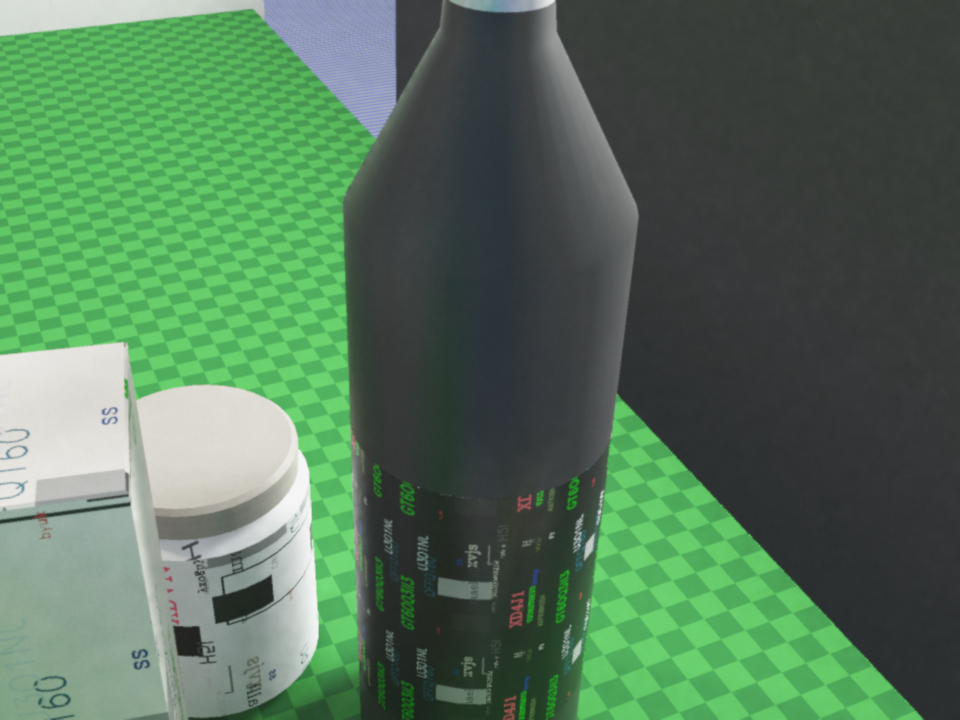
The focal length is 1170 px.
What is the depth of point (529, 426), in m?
0.344
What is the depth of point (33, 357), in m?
0.331
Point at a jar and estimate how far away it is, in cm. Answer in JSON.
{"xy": [232, 543], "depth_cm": 42.5}
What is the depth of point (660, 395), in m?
0.955
